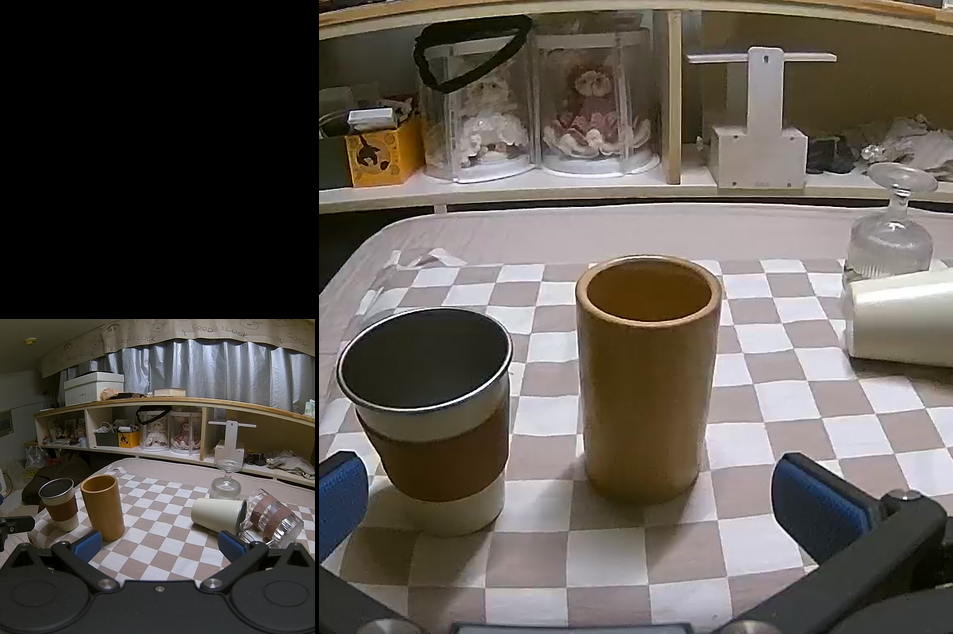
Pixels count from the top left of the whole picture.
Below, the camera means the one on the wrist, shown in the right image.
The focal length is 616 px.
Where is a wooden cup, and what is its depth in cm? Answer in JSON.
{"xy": [645, 381], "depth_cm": 28.6}
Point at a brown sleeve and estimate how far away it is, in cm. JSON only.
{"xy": [446, 467], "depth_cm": 28.0}
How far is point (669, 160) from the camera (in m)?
0.844
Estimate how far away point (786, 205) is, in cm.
81.3
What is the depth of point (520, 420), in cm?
39.8
